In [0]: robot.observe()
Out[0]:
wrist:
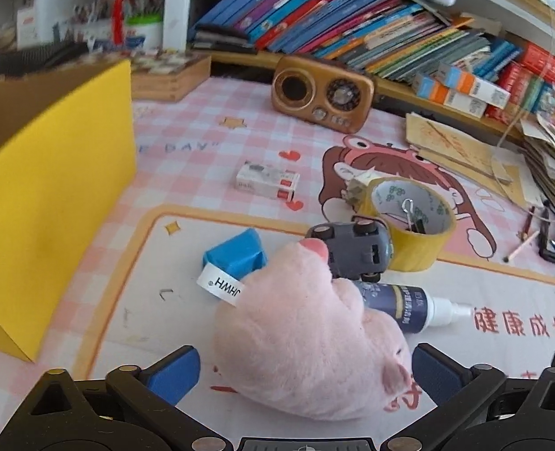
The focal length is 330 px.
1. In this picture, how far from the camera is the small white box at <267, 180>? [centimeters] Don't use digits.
thirty centimetres
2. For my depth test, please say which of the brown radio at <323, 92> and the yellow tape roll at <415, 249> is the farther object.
the brown radio
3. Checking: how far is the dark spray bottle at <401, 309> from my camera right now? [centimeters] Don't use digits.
twenty centimetres
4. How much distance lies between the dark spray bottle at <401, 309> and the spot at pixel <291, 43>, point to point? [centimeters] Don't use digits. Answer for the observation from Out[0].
fifty-six centimetres
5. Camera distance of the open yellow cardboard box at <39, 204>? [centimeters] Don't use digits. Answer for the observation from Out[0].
sixteen centimetres
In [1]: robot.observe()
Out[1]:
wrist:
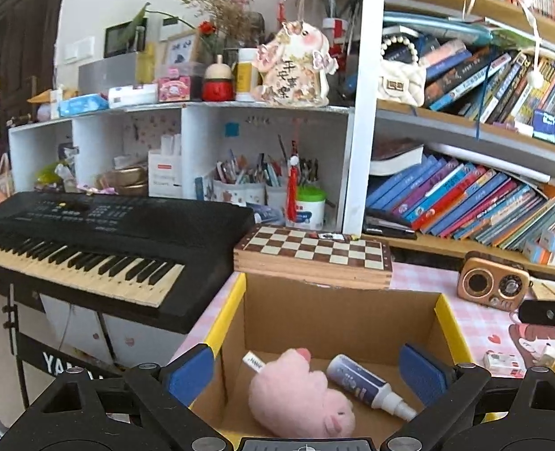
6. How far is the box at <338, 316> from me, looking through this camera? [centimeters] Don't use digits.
thirty-seven centimetres
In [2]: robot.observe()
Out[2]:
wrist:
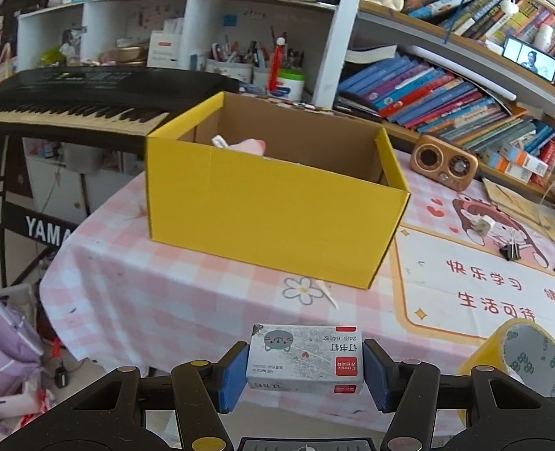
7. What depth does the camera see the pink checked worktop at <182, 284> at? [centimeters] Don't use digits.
thirty centimetres
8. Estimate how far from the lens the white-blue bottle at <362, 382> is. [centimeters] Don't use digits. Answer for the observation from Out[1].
thirty-three centimetres
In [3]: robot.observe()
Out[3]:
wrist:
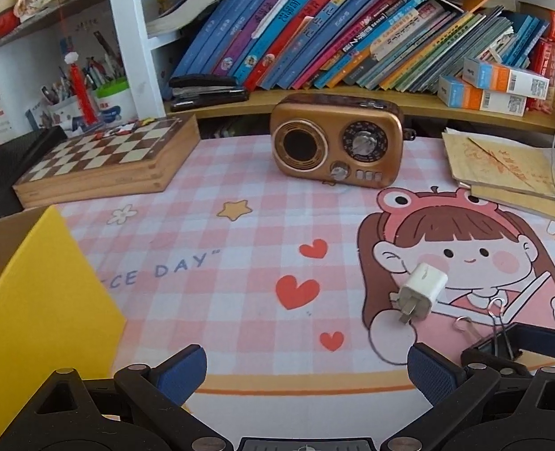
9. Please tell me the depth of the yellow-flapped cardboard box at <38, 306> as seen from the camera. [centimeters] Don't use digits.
fifteen centimetres
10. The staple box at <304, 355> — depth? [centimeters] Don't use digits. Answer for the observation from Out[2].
thirteen centimetres
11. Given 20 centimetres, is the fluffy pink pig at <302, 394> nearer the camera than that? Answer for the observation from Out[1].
no
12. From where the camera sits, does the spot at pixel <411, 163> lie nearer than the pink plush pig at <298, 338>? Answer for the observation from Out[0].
no
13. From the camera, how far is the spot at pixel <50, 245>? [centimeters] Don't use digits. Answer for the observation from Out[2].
ninety-two centimetres
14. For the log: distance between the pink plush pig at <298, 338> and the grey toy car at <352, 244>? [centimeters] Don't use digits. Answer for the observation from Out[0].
ten centimetres
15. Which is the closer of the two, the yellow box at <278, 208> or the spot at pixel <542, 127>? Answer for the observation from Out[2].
the yellow box at <278, 208>
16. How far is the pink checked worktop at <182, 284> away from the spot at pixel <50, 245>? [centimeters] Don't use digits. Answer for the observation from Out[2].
ninety-one centimetres
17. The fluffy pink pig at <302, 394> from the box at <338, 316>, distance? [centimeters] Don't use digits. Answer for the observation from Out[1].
twelve centimetres
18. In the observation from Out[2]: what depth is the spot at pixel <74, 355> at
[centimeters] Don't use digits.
forty-two centimetres
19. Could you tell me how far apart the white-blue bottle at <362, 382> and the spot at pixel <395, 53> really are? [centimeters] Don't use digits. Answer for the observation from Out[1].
sixty-one centimetres
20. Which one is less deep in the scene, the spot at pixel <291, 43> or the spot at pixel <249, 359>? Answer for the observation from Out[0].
the spot at pixel <249, 359>
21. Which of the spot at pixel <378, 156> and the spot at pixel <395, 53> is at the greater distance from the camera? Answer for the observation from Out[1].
the spot at pixel <378, 156>
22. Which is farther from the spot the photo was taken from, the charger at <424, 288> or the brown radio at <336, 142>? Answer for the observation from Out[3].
the brown radio
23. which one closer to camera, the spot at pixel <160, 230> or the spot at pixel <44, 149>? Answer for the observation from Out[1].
the spot at pixel <160, 230>
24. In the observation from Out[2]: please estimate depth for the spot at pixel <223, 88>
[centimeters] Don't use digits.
seventy-four centimetres
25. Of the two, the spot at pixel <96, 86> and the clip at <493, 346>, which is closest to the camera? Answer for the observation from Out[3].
the clip at <493, 346>
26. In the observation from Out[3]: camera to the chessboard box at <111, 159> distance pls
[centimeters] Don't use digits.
thirty-eight centimetres
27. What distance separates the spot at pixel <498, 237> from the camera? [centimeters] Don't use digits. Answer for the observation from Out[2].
fifty centimetres
